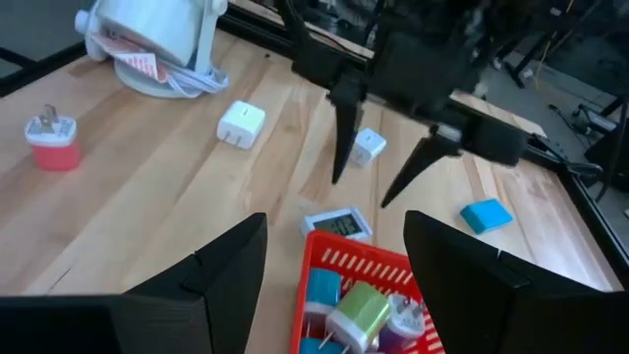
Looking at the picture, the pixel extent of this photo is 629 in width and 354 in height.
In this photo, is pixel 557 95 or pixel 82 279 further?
pixel 557 95

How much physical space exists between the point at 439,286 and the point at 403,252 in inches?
10.05

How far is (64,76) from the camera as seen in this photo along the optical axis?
337 millimetres

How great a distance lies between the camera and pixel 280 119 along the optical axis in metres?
0.411

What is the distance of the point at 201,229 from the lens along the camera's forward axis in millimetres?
271

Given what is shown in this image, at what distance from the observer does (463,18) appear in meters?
0.193

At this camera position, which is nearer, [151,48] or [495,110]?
[151,48]

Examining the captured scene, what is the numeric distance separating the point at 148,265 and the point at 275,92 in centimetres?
28.9

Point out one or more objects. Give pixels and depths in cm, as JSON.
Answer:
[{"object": "clock", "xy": [337, 223], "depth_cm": 30.4}, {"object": "tray", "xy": [343, 265], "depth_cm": 24.9}]

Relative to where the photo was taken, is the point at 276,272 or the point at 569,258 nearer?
the point at 276,272

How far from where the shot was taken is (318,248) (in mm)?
239

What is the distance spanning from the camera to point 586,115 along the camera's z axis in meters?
3.385

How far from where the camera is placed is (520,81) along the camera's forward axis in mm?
3503

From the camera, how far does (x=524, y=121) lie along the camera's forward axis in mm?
681

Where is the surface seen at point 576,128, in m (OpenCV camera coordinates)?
(2.723, -0.470, 3.281)

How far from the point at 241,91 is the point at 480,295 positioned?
0.402 metres

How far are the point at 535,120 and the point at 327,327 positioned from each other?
3.539 metres

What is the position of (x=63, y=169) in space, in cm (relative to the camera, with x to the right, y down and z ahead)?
(-20.7, -0.3, 26.3)
